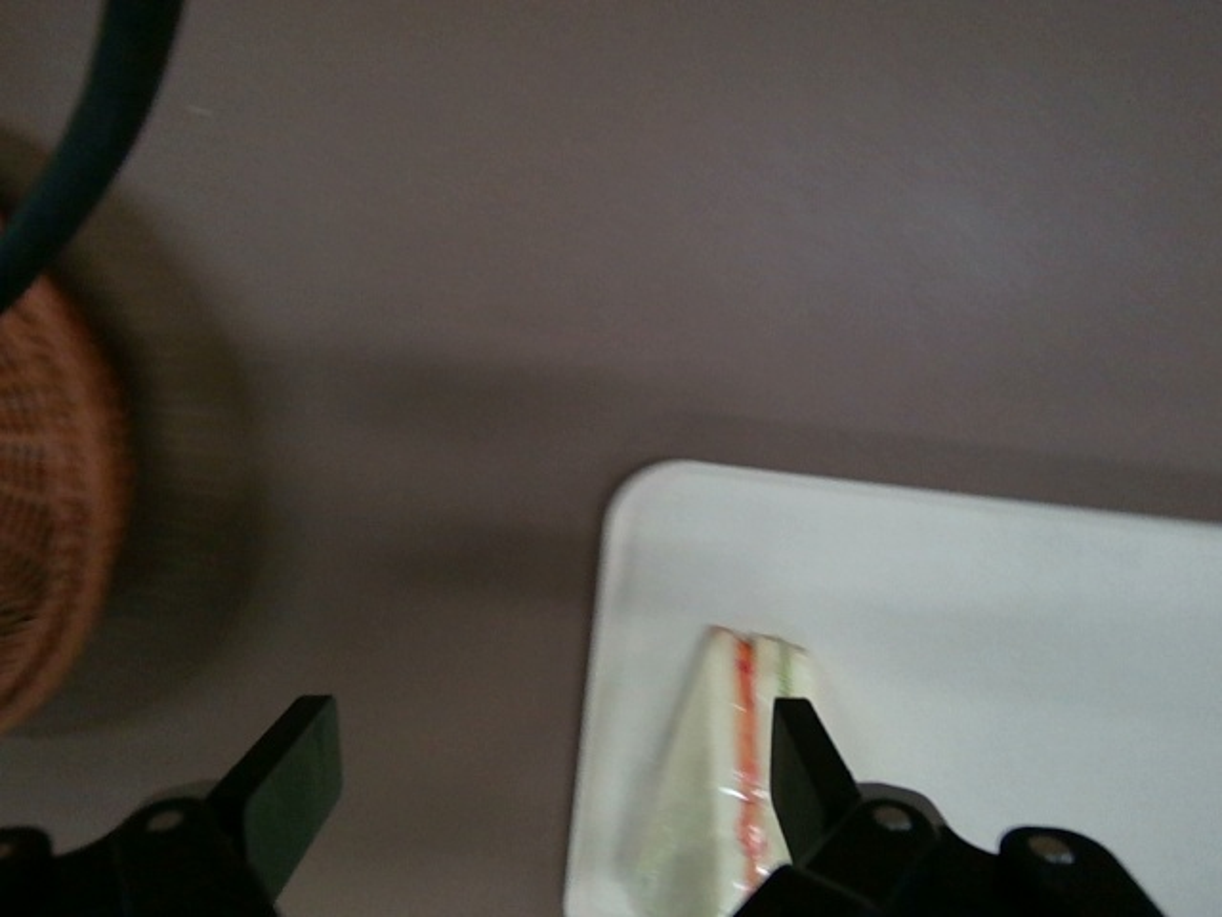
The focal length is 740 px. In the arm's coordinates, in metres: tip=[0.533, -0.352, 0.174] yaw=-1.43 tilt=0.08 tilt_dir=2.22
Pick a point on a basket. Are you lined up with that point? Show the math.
Basket: at (65, 463)
Where the gripper would land: (614, 508)
Gap right in the picture ~ -0.216 m
Gap up in the picture ~ 0.028 m
Picture right, in the arm's axes = (cos(yaw), sin(yaw)) = (cos(-1.43), sin(-1.43)) = (0.140, -0.990)
Picture up, in the arm's axes = (-sin(yaw), cos(yaw)) = (0.990, 0.140)
Move = gap right * picture right + gap up * picture up = -0.216 * (0.140, -0.990) + 0.028 * (0.990, 0.140) = (-0.003, 0.218) m
New position = tip + move = (0.533, -0.352) + (-0.003, 0.218) = (0.530, -0.134) m
Length of the move = sqrt((-0.003)**2 + 0.218**2) = 0.218 m
Lined up (within 0.02 m)? 0.218 >= 0.02, so no
